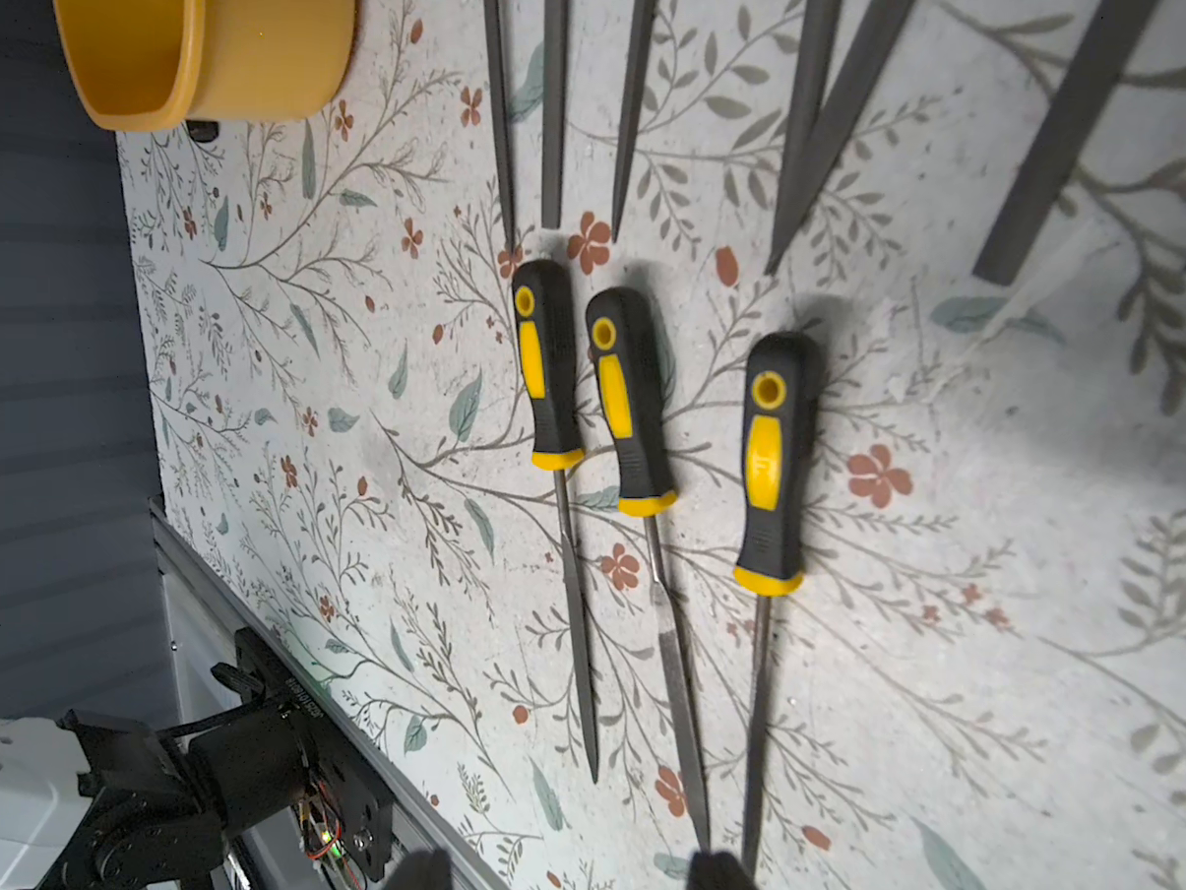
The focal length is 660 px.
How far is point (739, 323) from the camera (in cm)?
17.4
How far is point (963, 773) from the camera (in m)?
0.16
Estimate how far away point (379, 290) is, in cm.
28.6
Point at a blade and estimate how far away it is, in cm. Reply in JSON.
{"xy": [574, 571], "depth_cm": 23.1}
